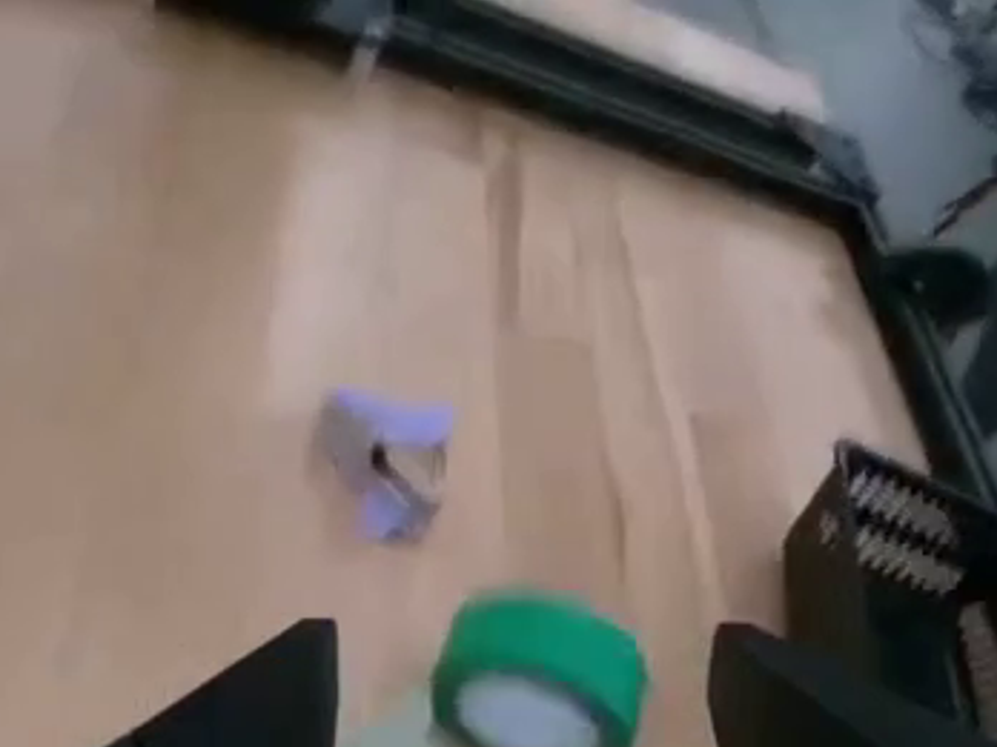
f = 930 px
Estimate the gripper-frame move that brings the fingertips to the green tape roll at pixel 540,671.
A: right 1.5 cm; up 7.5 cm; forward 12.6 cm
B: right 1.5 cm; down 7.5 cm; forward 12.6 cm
B
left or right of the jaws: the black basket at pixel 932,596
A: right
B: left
A
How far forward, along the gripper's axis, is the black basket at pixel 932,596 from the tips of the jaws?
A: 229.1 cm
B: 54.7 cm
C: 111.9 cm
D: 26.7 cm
D
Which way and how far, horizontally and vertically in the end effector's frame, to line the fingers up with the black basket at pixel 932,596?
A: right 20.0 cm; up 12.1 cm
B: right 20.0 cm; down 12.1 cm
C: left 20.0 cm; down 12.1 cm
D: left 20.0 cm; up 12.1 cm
B
